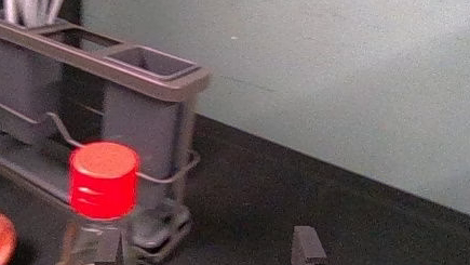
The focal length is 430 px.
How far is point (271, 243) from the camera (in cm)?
40.5
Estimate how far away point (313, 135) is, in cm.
86.5
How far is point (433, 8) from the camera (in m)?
0.69
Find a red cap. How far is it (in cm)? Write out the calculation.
Location: (104, 168)
Edge pixels: (104, 142), (104, 219)
Size in pixels = 219 - 142 = 77 px
Real size ≈ 3.3 cm
Distance from the camera = focal length · real size / size in pixels = 430 · 3.3 / 77 = 18.4 cm
